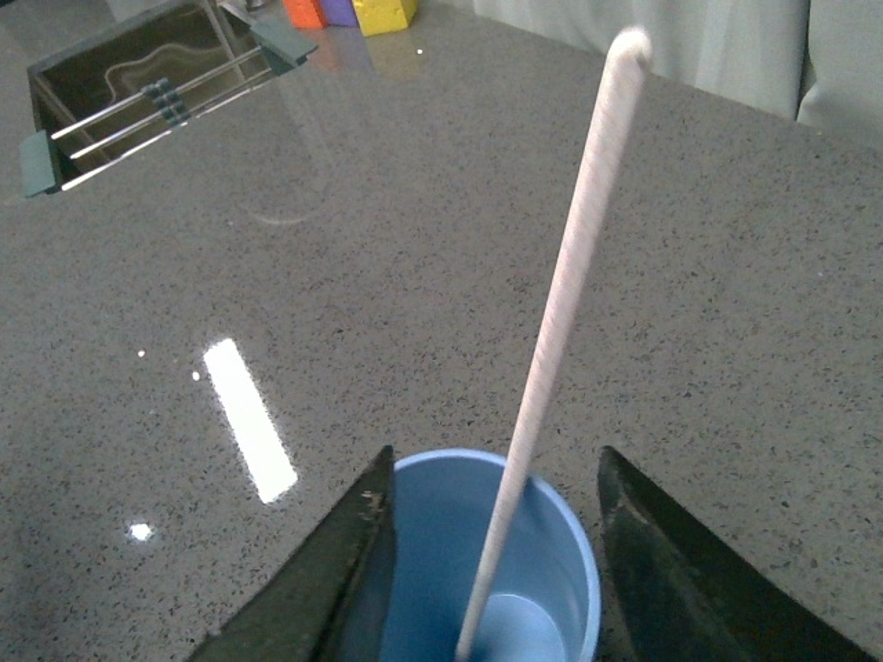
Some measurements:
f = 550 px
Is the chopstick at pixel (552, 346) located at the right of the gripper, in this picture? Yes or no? Yes
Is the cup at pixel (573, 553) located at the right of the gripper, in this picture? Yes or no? Yes
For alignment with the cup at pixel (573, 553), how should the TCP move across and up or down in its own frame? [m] 0.026 right; 0.050 down
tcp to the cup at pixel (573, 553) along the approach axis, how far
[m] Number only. 0.019
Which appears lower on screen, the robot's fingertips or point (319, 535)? Point (319, 535)
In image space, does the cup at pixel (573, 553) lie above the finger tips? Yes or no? No
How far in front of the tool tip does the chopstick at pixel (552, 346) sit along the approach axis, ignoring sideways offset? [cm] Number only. 0.9
